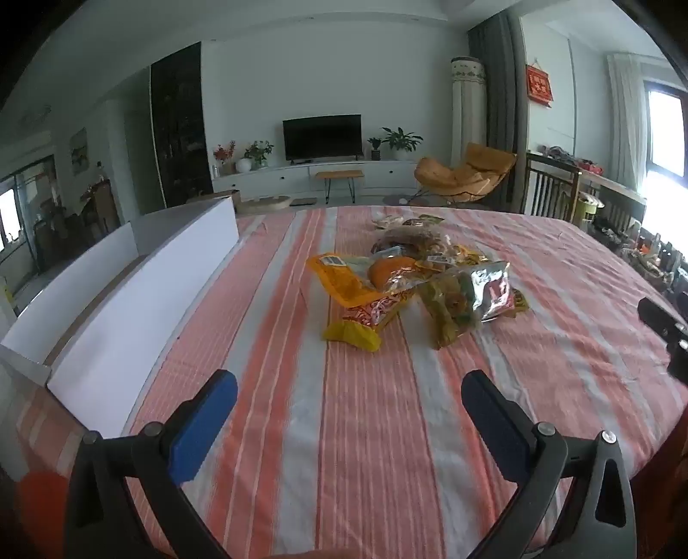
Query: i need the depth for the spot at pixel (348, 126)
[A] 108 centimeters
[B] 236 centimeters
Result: [B]
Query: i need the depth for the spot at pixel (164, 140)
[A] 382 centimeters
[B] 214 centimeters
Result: [B]
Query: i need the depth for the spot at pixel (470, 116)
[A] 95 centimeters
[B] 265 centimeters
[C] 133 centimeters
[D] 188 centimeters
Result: [D]
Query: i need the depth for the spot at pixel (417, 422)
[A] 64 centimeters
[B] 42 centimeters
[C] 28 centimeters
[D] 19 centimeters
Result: [D]
